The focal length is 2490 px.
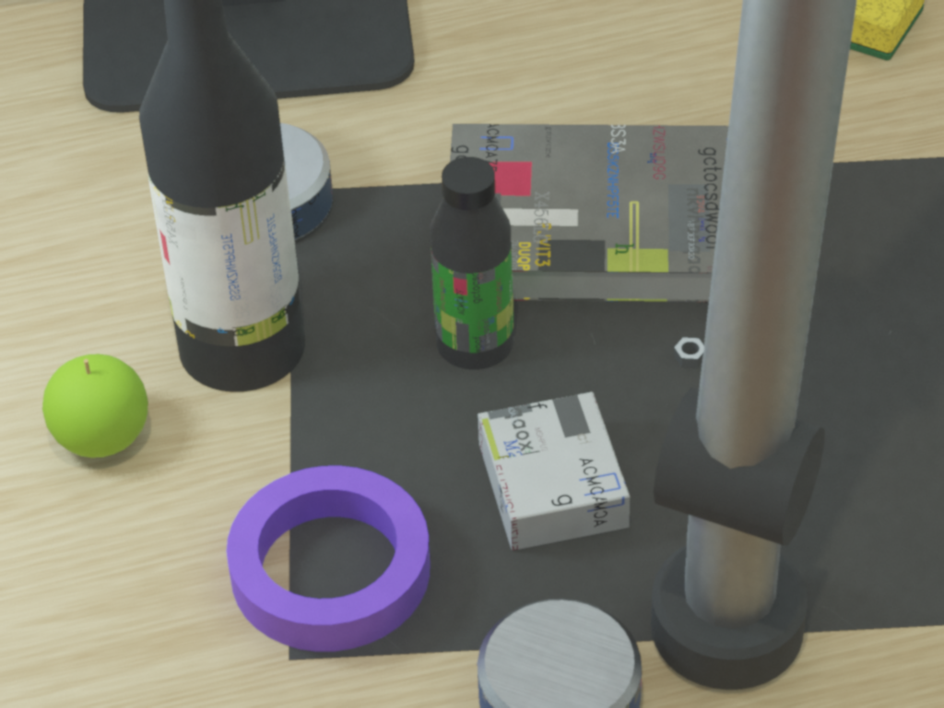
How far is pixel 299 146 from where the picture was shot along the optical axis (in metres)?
1.556

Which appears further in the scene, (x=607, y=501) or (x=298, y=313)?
(x=298, y=313)

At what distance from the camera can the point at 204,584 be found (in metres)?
1.369

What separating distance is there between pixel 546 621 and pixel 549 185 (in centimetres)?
34.0

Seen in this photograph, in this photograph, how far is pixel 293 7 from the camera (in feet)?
5.538

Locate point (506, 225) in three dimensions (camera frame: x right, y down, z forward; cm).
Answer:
(2.0, -7.3, 141.0)

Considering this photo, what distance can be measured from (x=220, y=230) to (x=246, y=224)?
15mm

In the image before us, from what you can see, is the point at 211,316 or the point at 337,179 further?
the point at 337,179

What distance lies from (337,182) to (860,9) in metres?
0.364

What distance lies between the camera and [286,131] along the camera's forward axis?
1566 mm

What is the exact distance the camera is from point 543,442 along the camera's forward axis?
1.393 meters

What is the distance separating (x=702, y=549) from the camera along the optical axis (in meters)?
1.259

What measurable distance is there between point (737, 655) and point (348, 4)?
1.984 feet

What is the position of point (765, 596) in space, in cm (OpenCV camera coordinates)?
(15.2, 12.5, 128.6)

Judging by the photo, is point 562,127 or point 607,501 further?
point 562,127

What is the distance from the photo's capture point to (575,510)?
4.474 feet

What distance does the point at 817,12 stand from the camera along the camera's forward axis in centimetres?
103.6
